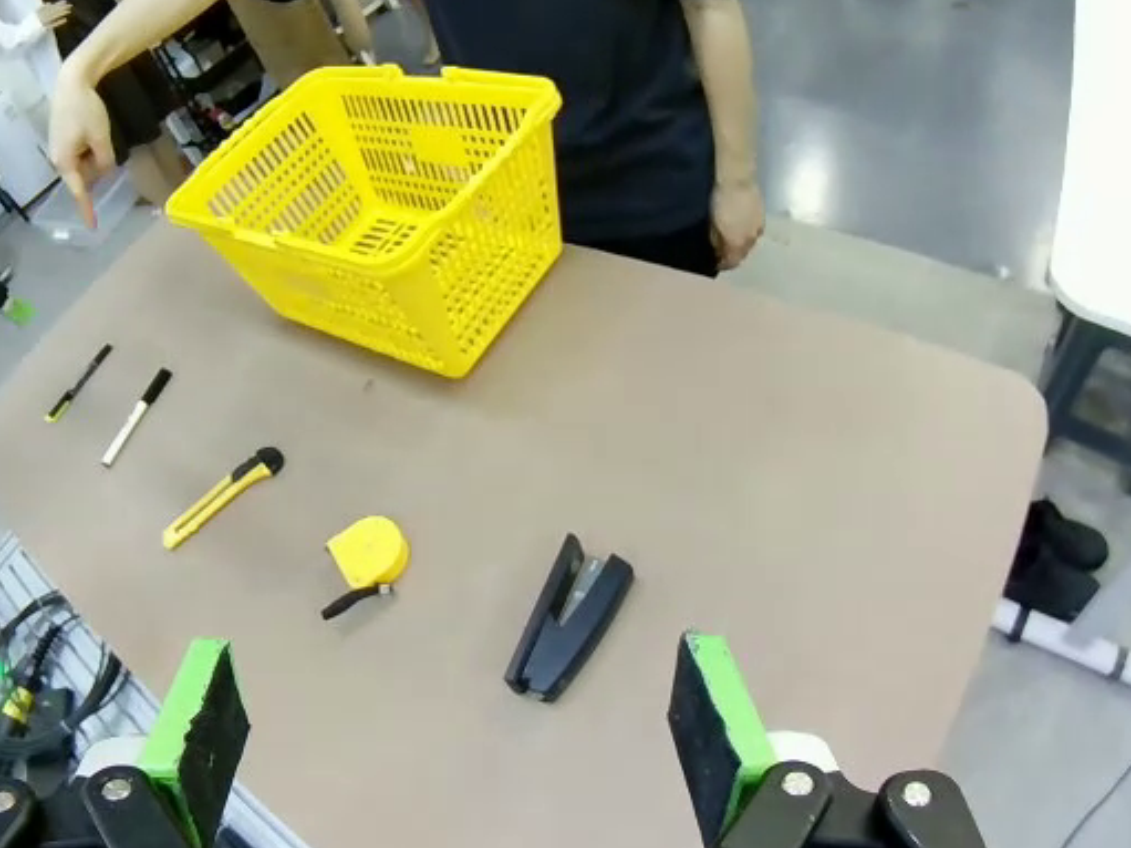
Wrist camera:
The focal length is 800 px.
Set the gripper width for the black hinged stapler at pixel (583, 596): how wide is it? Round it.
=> 0.05m
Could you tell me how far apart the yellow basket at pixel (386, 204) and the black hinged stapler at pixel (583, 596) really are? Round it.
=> 0.57m
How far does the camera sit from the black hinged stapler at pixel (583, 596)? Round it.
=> 0.56m
